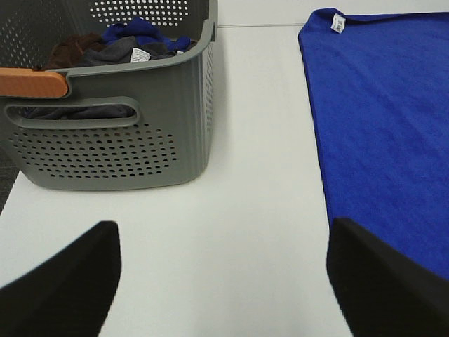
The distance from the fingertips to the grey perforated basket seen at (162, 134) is 250 mm.
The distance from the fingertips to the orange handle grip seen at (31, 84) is 241 mm.
